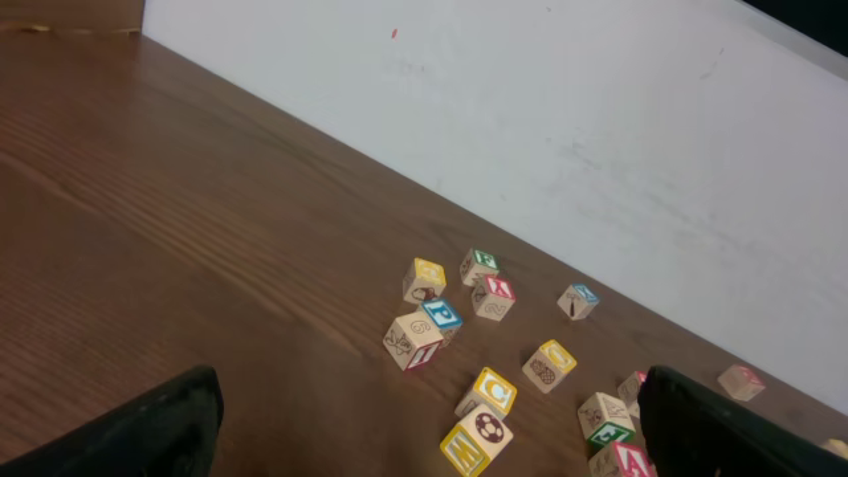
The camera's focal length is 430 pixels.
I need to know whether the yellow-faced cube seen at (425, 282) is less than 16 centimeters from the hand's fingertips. nope
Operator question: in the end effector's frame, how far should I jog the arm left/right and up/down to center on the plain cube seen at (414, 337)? 0.9 centimeters left and 13.3 centimeters down
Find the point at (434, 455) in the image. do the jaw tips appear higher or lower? higher
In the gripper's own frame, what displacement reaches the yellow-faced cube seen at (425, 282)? 0.1 centimeters left, 13.4 centimeters down and 26.0 centimeters forward
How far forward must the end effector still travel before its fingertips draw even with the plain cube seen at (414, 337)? approximately 18.4 centimeters
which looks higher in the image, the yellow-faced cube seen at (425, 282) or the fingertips the yellow-faced cube seen at (425, 282)
